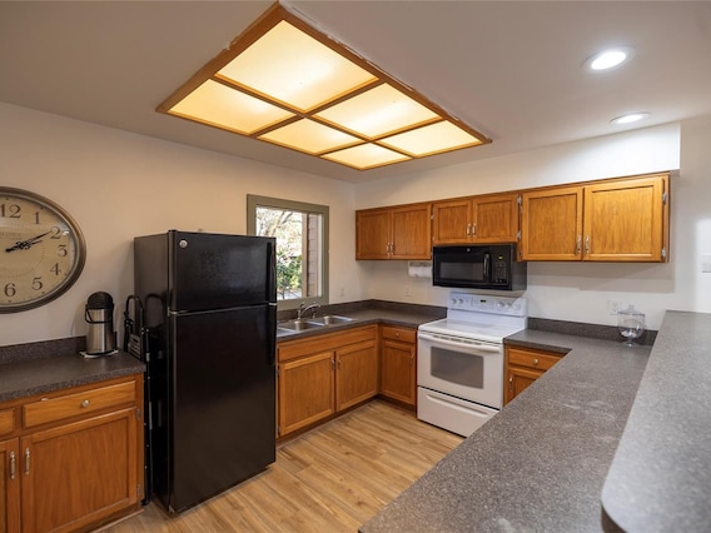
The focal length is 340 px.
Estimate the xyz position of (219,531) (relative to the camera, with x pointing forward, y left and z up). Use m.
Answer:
(1.92, 0.78, -1.50)

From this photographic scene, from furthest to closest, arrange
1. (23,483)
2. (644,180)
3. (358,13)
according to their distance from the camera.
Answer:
(644,180) → (23,483) → (358,13)

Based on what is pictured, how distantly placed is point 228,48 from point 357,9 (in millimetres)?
590

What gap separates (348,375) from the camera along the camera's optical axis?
10.8ft

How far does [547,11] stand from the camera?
126 cm

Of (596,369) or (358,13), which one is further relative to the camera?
(596,369)

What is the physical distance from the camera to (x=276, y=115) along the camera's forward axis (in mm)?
2147

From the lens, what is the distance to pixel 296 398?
112 inches

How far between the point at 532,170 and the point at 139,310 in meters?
3.21

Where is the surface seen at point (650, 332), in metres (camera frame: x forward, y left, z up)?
(2.64, -2.21, -0.49)

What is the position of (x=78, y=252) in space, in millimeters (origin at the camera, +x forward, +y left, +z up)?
(2199, 1837, 94)

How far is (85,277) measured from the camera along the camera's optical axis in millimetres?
2250

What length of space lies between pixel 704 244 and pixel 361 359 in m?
2.80

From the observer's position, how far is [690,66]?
5.43ft

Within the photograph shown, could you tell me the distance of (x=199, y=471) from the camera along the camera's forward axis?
6.87 ft

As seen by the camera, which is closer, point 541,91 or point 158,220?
point 541,91

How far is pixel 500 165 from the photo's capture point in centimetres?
311

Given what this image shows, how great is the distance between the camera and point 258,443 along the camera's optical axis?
7.88 feet

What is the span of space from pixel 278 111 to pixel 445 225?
6.56 ft

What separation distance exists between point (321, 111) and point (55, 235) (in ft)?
6.10

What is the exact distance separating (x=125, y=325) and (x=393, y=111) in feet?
7.73

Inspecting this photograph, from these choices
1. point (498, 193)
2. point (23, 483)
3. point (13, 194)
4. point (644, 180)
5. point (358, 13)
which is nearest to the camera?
point (358, 13)
